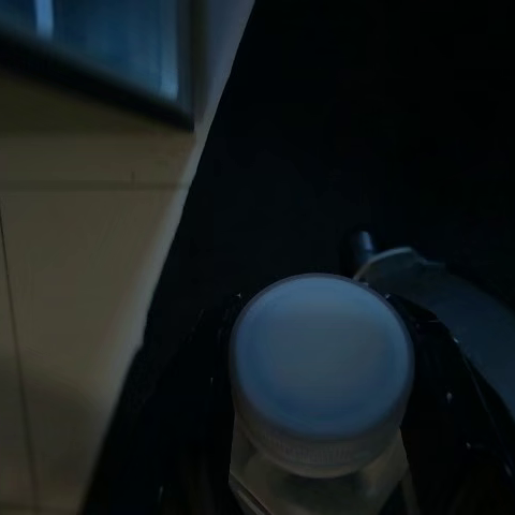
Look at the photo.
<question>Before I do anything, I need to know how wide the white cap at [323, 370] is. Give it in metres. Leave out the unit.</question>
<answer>0.032</answer>
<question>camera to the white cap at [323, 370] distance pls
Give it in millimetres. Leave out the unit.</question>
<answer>76</answer>
